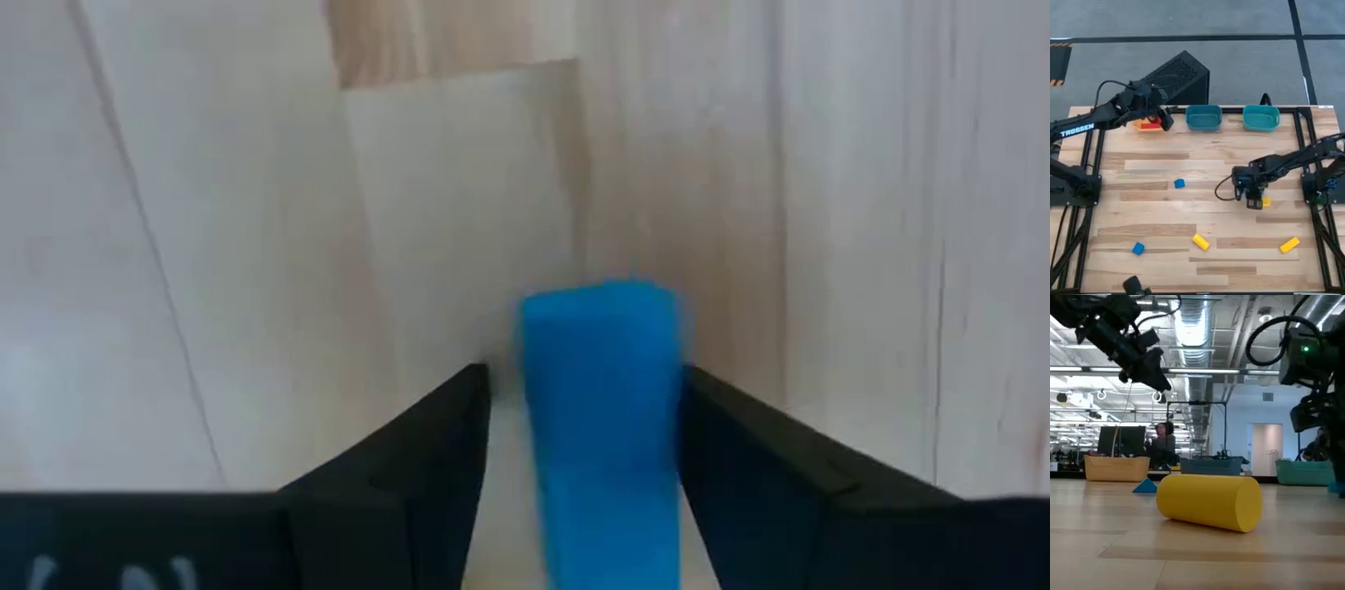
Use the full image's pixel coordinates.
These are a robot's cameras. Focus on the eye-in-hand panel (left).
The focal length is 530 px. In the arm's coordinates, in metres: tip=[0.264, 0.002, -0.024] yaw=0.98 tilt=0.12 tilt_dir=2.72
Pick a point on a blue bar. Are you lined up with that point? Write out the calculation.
Blue bar: at (599, 386)
Where the gripper would land: (585, 389)
Offset right in the picture ≈ 0.001 m
Offset up in the picture ≈ 0.008 m
Picture right, in the arm's axes = (cos(yaw), sin(yaw)) = (cos(0.98), sin(0.98)) = (0.557, 0.830)
Picture up, in the arm's axes = (-sin(yaw), cos(yaw)) = (-0.830, 0.557)
Move = offset right · picture right + offset up · picture up = 0.001 · (0.557, 0.830) + 0.008 · (-0.830, 0.557) = (-0.006, 0.005) m
Target = tip + move = (0.264, 0.002) + (-0.006, 0.005) = (0.258, 0.007) m
Length of the move = √((-0.006)² + 0.005²) = 0.008 m
Lined up (within 0.02 m)? 0.008 < 0.02, so yes
